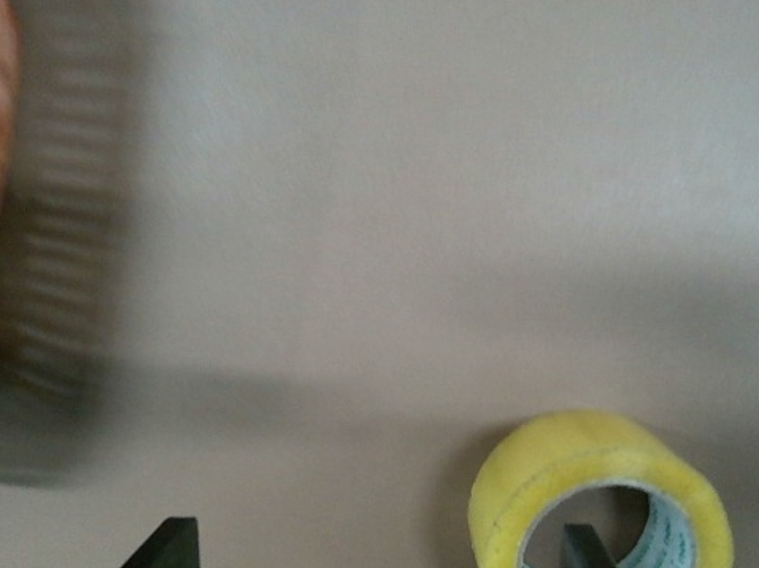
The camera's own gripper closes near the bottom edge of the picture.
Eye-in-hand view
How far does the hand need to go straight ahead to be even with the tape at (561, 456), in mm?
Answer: 101 millimeters
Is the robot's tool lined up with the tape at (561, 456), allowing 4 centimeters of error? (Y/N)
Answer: N
